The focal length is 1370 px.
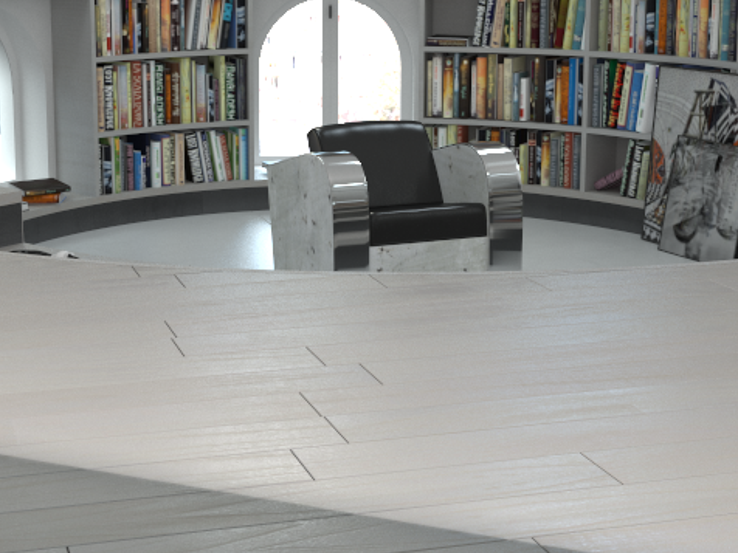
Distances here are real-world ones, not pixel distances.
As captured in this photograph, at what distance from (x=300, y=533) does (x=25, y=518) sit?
384 mm

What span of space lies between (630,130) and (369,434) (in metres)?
5.10

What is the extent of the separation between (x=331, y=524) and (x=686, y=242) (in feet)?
16.2

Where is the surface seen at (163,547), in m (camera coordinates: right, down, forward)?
(-0.27, 0.36, 1.83)

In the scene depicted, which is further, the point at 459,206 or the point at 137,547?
the point at 459,206

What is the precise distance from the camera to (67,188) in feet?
22.6

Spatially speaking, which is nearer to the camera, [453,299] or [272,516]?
[272,516]

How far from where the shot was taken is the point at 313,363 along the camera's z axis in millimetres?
2624

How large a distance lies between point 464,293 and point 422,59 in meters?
4.51

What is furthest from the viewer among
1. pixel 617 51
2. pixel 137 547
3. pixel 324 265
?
pixel 617 51

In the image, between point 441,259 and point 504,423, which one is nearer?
point 504,423

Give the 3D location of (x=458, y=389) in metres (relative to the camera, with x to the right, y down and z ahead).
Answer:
(0.15, 0.20, 2.49)

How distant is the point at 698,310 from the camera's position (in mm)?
3036

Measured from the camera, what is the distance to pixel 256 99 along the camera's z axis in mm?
7962

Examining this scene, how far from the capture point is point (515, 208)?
5.55 metres

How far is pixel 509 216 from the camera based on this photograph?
5537 millimetres

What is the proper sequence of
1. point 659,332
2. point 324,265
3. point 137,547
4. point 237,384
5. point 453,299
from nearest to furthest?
point 137,547, point 237,384, point 659,332, point 453,299, point 324,265

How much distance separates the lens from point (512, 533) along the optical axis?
191 centimetres

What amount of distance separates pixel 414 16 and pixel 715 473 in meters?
5.91

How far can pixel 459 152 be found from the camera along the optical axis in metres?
5.68

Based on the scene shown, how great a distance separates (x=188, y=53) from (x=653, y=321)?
4744 millimetres

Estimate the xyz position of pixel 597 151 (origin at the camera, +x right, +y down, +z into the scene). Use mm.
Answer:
(1183, -660, 7317)

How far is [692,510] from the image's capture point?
2.00 m
